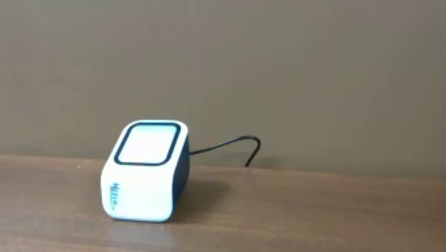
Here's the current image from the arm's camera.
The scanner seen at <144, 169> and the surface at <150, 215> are 5.5 cm apart.
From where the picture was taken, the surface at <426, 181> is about 58.0 cm away.
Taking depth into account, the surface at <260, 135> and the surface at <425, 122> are 22.0 cm apart.
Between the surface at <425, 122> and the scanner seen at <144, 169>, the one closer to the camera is the scanner seen at <144, 169>.
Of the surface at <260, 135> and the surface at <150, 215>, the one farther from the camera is the surface at <260, 135>.
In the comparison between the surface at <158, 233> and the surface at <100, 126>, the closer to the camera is the surface at <158, 233>.
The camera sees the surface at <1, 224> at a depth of 52.2 cm.
